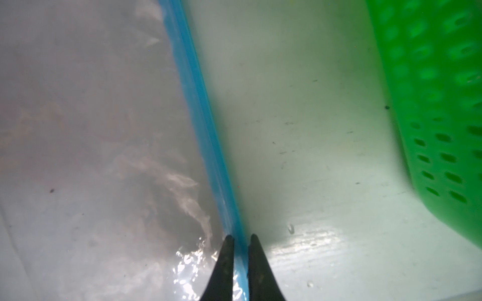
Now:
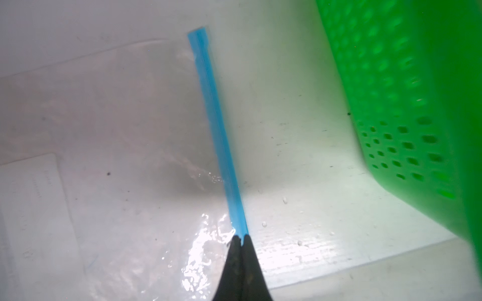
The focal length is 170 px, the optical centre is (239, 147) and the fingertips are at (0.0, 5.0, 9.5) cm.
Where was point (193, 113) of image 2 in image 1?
[166, 100]
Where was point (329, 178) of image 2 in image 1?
[354, 200]
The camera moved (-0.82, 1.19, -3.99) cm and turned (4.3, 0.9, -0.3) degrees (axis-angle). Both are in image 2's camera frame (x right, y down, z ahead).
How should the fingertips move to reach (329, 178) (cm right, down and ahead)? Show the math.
Match in image 1: (354, 200)
Lens distortion: small
Corrected for the turn = (354, 200) rotated by (-4.3, -0.9, 0.3) degrees = (353, 214)
Disparity in y = 214 - 178 = 36 px
Pixels from centre = 214 - 147 = 67 px
Depth = (focal length × move down - pixels from centre × move ahead) / disparity = (170 × 1.19 - 67 × (-3.99)) / 36 = (202.3 - (-267.33)) / 36 = 469.63 / 36 = 13.0 cm
Right of the camera = (x - centre x) × depth / focal length = (329 - 239) × 13.0 / 170 = 6.9 cm
Down from the camera = (y - centre y) × depth / focal length = (178 - 147) × 13.0 / 170 = 2.4 cm
Offset = (right, down, depth) - fingertips = (6.9, 2.4, 13.0) - (0.0, 5.0, 9.5) = (6.9, -2.6, 3.5) cm
Between the fingers? no
